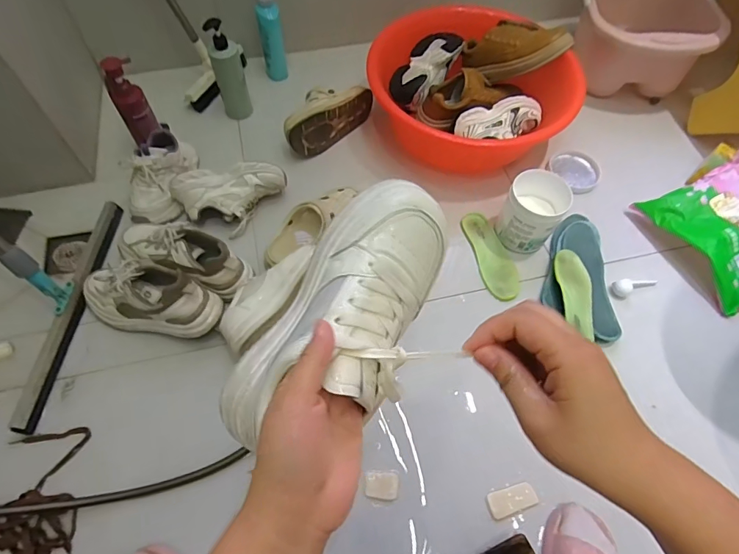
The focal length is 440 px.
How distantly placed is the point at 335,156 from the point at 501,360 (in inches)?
35.68

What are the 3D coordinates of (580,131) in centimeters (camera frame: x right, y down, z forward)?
(54.5, -37.6, 112.4)

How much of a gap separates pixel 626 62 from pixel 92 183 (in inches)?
52.83

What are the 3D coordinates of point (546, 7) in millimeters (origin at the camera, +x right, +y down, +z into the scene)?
(616, -938, 1519)

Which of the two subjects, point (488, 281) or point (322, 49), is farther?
point (322, 49)

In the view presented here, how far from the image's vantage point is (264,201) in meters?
1.00

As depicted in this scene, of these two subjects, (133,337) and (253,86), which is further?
(253,86)

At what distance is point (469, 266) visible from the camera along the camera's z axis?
3.264 feet

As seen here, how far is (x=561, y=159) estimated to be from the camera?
3.581 feet

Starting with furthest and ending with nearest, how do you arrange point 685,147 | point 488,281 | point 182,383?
point 685,147 → point 488,281 → point 182,383

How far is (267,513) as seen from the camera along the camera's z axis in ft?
0.76

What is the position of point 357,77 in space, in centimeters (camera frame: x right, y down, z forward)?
(-3.4, -56.1, 122.6)

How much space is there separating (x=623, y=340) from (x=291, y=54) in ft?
3.52

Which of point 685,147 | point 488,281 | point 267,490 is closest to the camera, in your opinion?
point 267,490

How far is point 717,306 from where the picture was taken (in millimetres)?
877

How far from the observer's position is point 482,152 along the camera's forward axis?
0.96 metres

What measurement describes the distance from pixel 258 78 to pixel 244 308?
0.73 metres

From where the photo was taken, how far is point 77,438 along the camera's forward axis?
0.72 metres

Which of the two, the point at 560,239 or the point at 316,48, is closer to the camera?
the point at 560,239

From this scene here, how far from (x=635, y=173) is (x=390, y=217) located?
0.97 meters

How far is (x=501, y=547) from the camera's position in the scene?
630mm

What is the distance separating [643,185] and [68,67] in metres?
1.35

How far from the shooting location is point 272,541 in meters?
0.23
